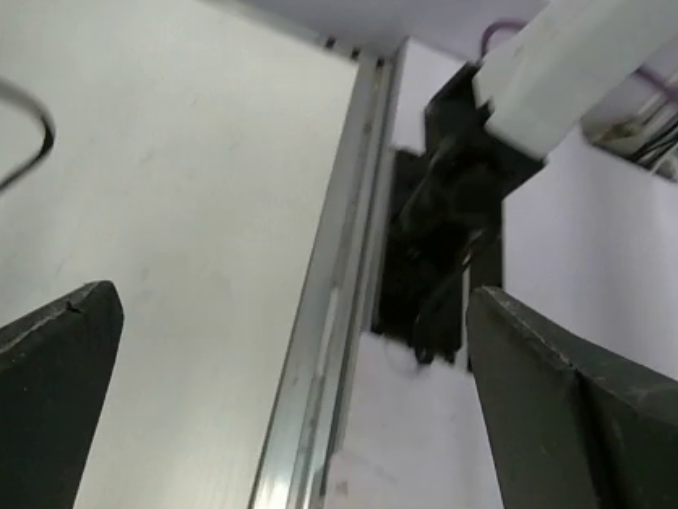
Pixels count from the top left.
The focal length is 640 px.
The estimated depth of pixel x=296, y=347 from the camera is 42.7cm.
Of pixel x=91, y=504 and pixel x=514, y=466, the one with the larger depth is pixel x=91, y=504.
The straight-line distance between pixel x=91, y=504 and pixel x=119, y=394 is 6.0cm.
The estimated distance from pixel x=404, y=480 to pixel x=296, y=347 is 10.8cm.
